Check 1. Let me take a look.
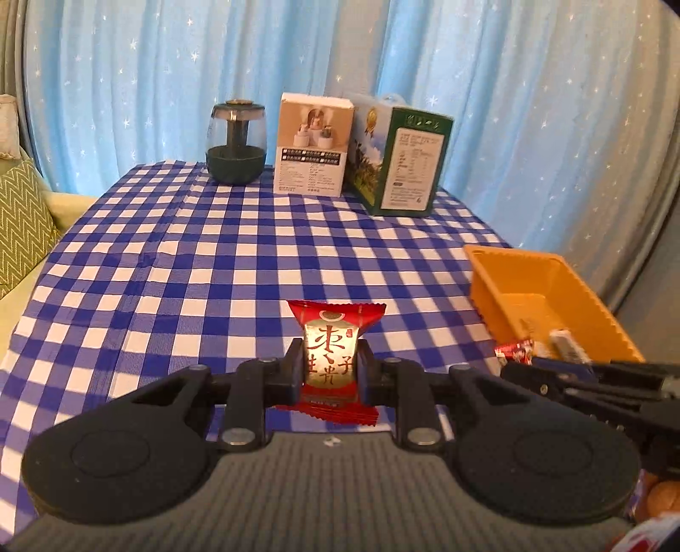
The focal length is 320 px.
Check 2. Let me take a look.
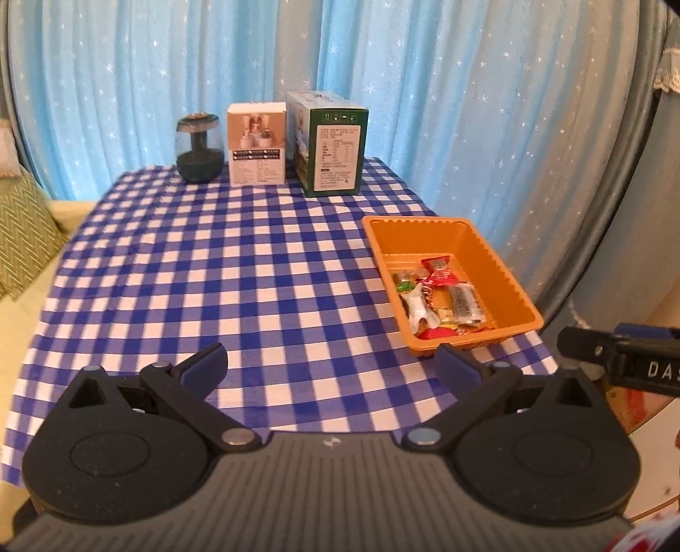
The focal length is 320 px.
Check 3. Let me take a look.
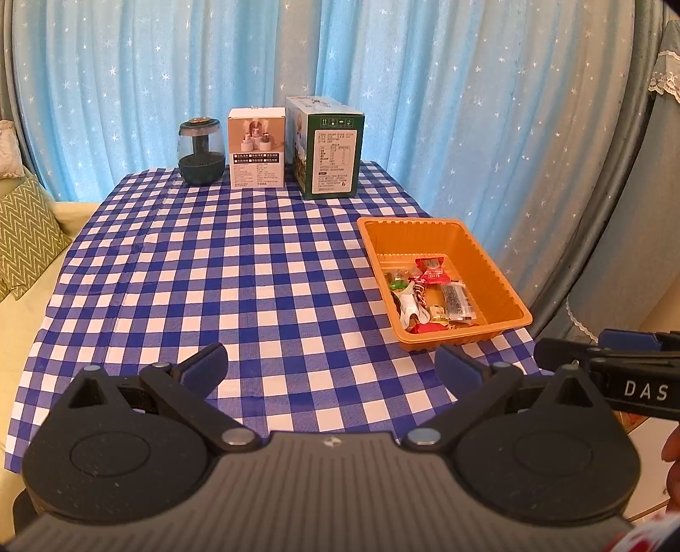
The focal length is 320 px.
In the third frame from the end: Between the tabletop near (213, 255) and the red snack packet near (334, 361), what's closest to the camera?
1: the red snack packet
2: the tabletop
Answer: 1
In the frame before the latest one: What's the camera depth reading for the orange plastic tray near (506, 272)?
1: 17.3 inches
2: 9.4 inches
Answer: 1
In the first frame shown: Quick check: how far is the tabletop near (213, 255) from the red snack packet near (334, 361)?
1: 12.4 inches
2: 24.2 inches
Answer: 1
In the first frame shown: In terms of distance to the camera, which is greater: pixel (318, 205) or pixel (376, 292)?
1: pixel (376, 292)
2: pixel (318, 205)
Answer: 2
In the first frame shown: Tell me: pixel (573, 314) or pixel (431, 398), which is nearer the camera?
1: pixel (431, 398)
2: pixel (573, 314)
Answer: 1
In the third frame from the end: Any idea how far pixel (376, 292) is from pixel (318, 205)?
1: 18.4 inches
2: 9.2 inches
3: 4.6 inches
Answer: 2
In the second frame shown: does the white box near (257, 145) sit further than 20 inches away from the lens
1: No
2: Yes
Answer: 2
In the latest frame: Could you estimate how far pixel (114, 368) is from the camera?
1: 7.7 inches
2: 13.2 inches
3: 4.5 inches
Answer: 2
